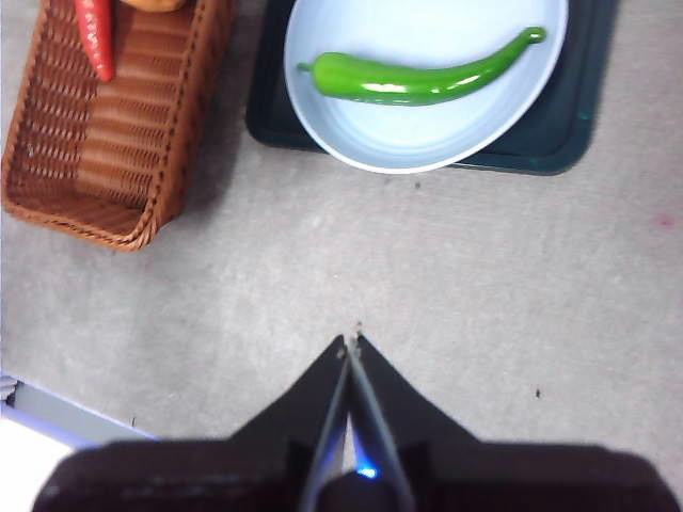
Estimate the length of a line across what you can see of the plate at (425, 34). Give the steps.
True span ~ 18.1 cm
Edges: (287, 86), (542, 86)
Span in the image = 542 - 287 = 255 px
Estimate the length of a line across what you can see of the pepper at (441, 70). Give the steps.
True span ~ 13.9 cm
Edges: (316, 86), (514, 61)
Span in the image = sqrt((514 - 316)**2 + (86 - 61)**2) = 200 px
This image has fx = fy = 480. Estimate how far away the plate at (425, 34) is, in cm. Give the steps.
Depth = focal length * true span / span in the image = 480 * 18.1 / 255 = 34.1 cm
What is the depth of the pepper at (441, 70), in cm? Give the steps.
Depth = focal length * true span / span in the image = 480 * 13.9 / 200 = 33.4 cm
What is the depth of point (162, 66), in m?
0.444
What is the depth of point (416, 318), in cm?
35.4
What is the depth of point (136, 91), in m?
0.454
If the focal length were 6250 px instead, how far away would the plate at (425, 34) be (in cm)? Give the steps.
Depth = focal length * true span / span in the image = 6250 * 18.1 / 255 = 443.6 cm
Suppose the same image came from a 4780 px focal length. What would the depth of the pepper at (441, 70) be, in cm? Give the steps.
Depth = focal length * true span / span in the image = 4780 * 13.9 / 200 = 332.2 cm
